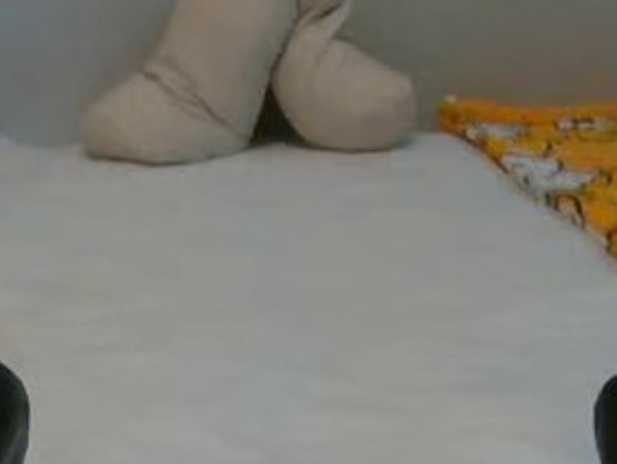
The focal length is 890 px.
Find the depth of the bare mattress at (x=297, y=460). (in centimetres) 50.4
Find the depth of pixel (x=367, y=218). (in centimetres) 93.5
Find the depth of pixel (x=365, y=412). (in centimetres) 55.9
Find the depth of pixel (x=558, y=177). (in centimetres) 104.9
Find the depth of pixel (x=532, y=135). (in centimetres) 126.3
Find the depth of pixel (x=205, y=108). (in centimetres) 121.3
